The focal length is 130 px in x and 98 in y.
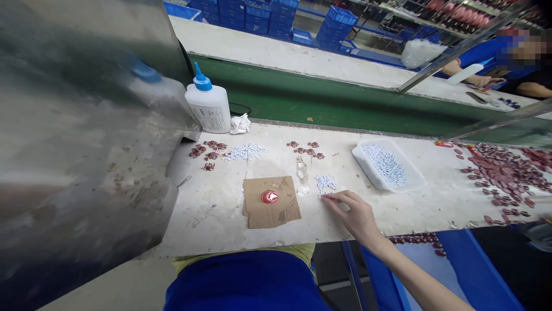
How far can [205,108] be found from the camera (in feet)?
0.871

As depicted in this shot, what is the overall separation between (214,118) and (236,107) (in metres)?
0.130

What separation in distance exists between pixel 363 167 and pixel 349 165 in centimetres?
3.8

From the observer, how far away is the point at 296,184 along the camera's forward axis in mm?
356

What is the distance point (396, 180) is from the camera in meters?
0.407

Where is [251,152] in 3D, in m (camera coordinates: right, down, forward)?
(-0.059, -0.013, 0.369)

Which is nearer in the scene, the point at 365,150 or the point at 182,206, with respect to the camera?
the point at 182,206

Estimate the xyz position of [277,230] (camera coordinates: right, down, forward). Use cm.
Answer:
(1.0, 21.2, 29.2)

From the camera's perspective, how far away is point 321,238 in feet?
0.990

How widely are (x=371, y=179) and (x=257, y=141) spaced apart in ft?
1.225

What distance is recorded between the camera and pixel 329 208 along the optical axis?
32.1cm

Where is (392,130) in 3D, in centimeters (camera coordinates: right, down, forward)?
(52.0, -14.9, 57.8)

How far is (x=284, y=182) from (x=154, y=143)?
27.8cm

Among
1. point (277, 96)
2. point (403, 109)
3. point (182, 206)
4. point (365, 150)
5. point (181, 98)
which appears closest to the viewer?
point (181, 98)

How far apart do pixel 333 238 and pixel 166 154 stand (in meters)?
0.414

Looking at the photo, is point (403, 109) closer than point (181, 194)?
No

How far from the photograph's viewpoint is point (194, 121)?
0.310 metres

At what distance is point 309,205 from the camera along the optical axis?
0.337 meters

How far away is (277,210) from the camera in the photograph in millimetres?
311

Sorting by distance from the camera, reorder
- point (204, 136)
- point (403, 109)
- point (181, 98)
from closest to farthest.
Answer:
point (181, 98)
point (204, 136)
point (403, 109)

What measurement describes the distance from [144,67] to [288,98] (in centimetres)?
43.2

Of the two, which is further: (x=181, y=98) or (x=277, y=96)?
(x=277, y=96)

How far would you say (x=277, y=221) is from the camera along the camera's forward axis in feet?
0.983
